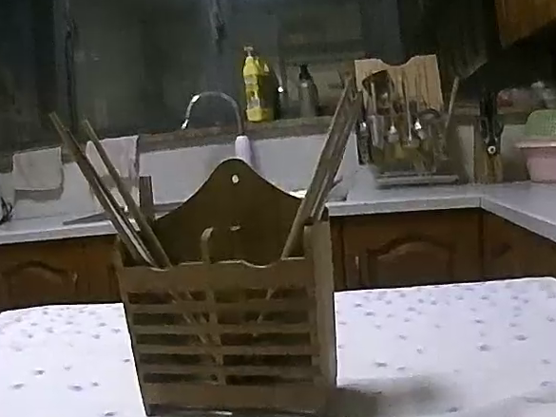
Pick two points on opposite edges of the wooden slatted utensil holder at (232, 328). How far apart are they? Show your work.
Real size ≈ 19.1 cm
Opposite edges: (222, 163), (229, 411)
Apparent size = √((229 − 222)² + (411 − 163)²) = 248 px
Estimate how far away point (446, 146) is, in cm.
179.0
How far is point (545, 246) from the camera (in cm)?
91.4
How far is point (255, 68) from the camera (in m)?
1.933
